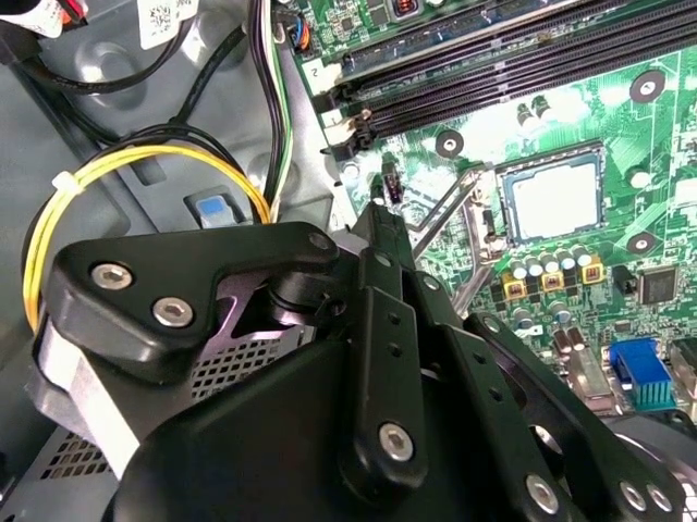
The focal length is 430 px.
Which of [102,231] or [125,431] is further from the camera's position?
[102,231]

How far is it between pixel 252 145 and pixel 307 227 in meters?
0.10

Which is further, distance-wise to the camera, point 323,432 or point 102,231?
point 102,231

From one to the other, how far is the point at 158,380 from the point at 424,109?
140mm

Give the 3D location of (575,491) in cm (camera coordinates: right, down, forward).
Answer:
(4.5, 4.6, 8.5)

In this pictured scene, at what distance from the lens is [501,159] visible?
183 millimetres

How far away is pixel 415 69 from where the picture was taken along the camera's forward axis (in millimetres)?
160

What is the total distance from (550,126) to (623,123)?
28 millimetres

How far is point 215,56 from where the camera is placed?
0.572 feet

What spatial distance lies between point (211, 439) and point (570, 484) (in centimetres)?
7.4

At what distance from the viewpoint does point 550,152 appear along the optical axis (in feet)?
0.59

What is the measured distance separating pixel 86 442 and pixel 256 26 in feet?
0.49

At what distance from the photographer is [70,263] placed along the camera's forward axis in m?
0.07

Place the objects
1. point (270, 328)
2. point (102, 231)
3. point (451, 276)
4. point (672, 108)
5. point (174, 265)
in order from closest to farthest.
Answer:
point (174, 265)
point (270, 328)
point (672, 108)
point (102, 231)
point (451, 276)

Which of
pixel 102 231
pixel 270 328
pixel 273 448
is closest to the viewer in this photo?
pixel 273 448

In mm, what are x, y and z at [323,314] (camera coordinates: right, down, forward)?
(-6, 15, 111)

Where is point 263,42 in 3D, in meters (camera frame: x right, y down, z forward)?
(-0.031, -0.079, 0.158)

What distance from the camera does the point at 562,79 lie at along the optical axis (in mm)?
157

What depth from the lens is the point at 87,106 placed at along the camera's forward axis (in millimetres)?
194

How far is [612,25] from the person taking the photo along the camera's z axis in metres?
0.15

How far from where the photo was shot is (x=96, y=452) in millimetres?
125

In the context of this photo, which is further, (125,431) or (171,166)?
(171,166)

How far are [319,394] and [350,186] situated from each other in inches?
5.34
